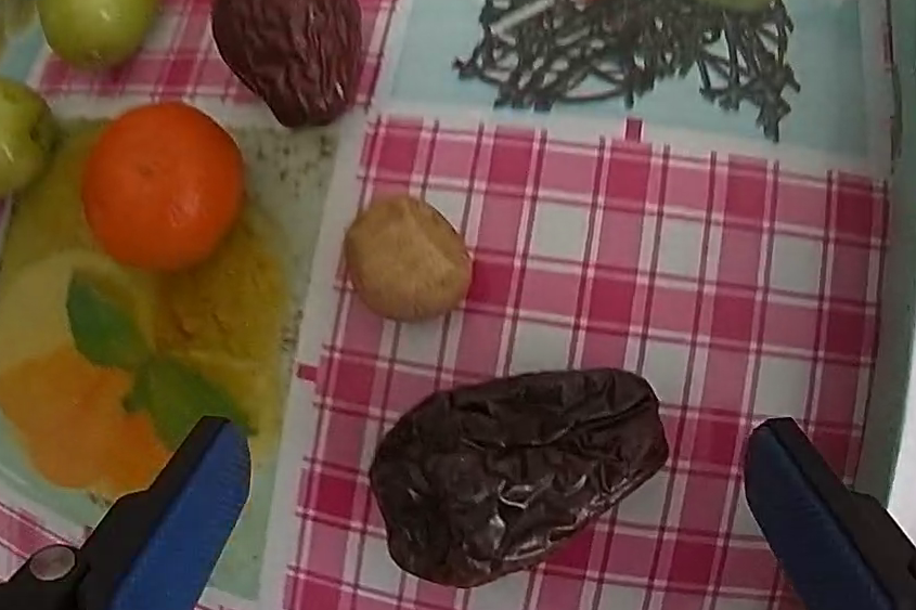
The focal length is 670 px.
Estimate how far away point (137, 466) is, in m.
0.145
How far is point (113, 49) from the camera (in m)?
0.152
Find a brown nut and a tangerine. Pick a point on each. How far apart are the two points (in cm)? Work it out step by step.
Brown nut: at (409, 258), depth ≈ 12.4 cm
Tangerine: at (159, 186), depth ≈ 12.7 cm
Gap in the image plane ≈ 5.6 cm
Depth gap = 12.7 − 12.4 = 0.3 cm
Total distance = √(gap in the image plane² + depth gap²) = √(5.6² + 0.3²) = 5.6 cm
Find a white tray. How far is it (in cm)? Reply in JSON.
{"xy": [907, 20], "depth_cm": 11.5}
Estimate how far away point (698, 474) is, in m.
0.127
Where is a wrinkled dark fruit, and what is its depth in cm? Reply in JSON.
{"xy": [286, 35], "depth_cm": 13.3}
